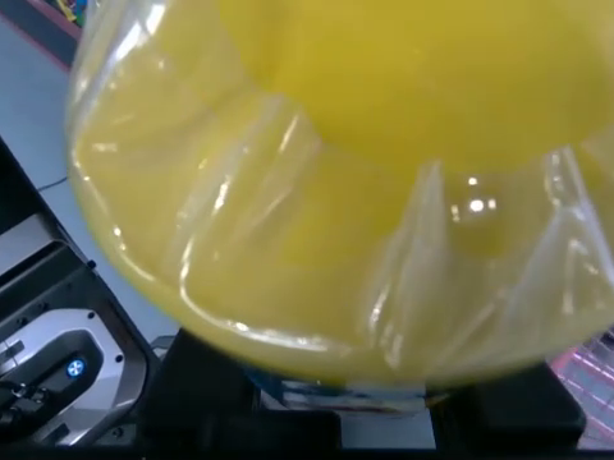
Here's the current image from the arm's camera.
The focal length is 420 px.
Operator: Say the depth of the point at (83, 314). In mm, please. A rough figure will do. Number only.
Robot: 441
Operator: Find the distance between the point at (99, 339) and the camera. In mm, please. A rough figure will do. Number only.
Robot: 427
Operator: Tell me the distance between the point at (83, 314) and the point at (10, 396). In mm, please. A rough figure will do. Number only.
Robot: 96
Operator: Depth of the point at (10, 396) from the viewer, in mm? A rough figure will do. Number only.
Robot: 403
Operator: what depth is the point at (65, 272) at
In mm, please. A rough figure will do. Number only.
Robot: 471
Operator: Distance of the point at (81, 276) from the lens, in mm? A rough figure will do. Number only.
Robot: 469
Operator: Not the pixel distance, the real one: how far is the point at (99, 339) from the point at (79, 283), in mm? A rough figure will do. Number only.
Robot: 77
Operator: Tell me how far into the scene the point at (79, 283) sits, measured from the camera. In mm, please. A rough figure will do. Number only.
Robot: 465
